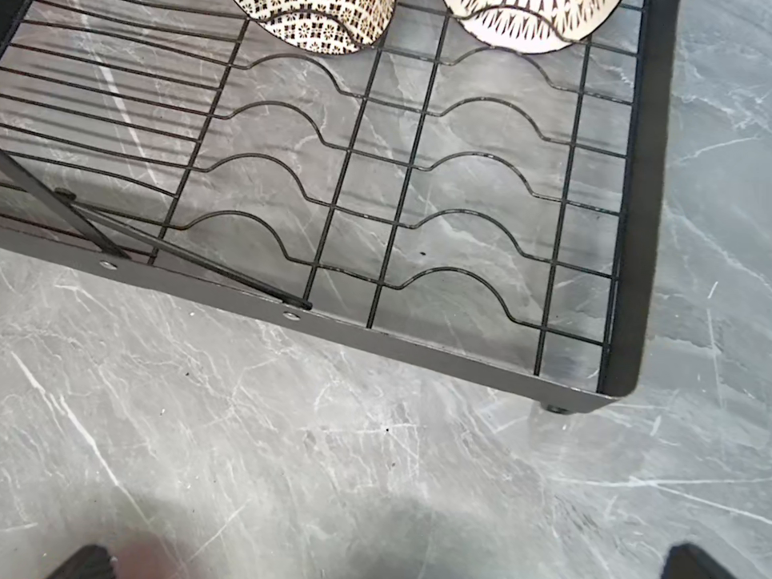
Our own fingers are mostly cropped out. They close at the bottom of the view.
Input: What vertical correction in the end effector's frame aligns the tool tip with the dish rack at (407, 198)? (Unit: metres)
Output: 0.022 down
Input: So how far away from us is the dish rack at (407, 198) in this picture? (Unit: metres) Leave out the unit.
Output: 0.328
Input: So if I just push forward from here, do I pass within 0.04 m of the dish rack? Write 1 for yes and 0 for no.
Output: 1
